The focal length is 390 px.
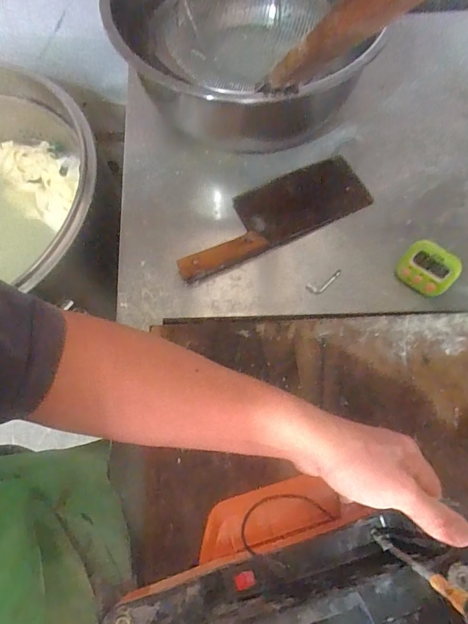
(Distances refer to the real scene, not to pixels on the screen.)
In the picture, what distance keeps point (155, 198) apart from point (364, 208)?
0.953ft

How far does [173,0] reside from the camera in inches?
22.52

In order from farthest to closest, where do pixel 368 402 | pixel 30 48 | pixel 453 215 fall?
1. pixel 30 48
2. pixel 453 215
3. pixel 368 402

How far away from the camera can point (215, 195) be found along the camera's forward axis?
0.559 meters

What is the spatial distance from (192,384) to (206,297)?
0.222m

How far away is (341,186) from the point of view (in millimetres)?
538

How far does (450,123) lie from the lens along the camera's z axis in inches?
22.79

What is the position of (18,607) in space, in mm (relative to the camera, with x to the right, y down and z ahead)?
(-105, 144, 192)

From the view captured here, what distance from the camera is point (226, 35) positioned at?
640 millimetres

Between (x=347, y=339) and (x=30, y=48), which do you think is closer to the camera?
(x=347, y=339)

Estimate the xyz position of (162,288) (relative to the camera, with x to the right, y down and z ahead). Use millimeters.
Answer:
(-93, -30, 513)

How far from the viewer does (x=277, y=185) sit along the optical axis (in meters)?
0.548

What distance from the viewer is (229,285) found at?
513 millimetres

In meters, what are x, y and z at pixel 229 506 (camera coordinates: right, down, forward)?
(-0.004, 0.193, 0.393)

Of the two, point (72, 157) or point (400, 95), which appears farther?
point (72, 157)

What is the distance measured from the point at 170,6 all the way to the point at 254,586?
0.716 meters

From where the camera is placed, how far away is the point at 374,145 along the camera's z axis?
55.6cm

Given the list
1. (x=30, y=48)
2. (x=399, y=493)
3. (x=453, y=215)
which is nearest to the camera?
(x=399, y=493)

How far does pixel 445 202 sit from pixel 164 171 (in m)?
0.393

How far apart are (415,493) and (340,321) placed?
0.211 meters

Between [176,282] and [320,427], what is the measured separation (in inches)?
11.40

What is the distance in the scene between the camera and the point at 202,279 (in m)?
0.516

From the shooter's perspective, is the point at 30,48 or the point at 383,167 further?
the point at 30,48
